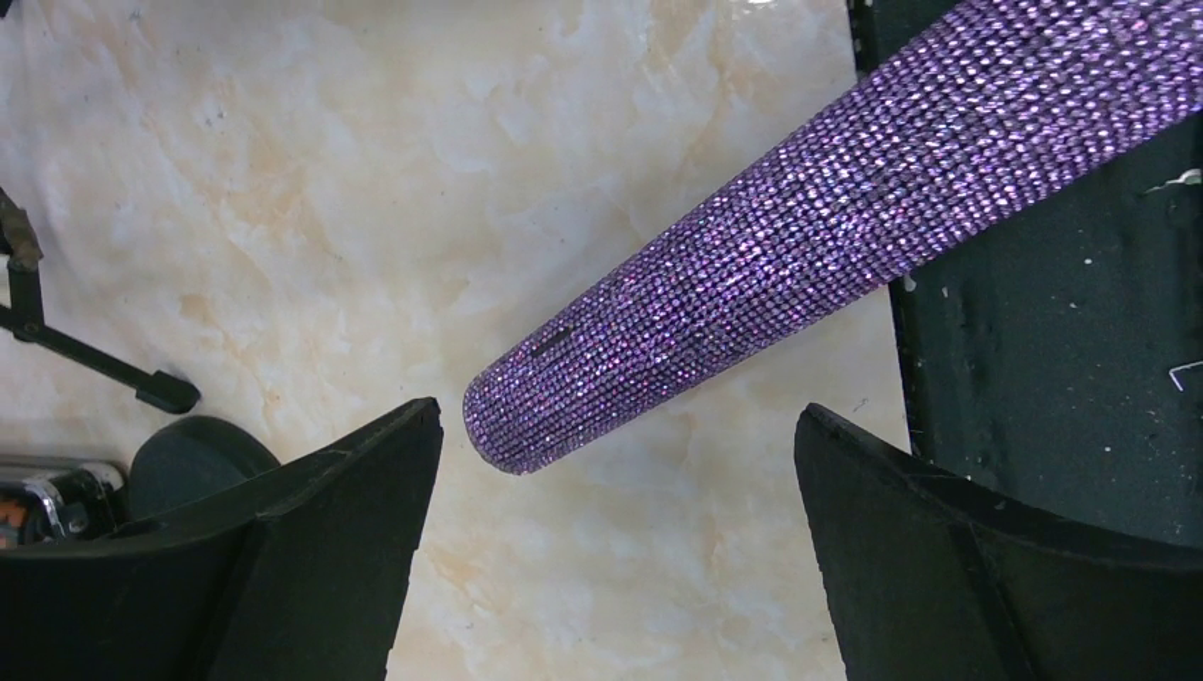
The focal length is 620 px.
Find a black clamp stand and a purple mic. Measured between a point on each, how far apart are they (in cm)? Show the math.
Black clamp stand: at (169, 393), depth ~ 27.5 cm
Purple mic: at (1037, 84), depth ~ 10.3 cm
Difference across the image ~ 28.1 cm
Depth difference = 27.5 - 10.3 = 17.2 cm
Distance = sqrt(difference across the image**2 + depth difference**2) = sqrt(28.1**2 + 17.2**2) = 32.9 cm
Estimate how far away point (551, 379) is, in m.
0.165
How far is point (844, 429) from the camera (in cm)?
12.2
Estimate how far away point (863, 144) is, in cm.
11.8
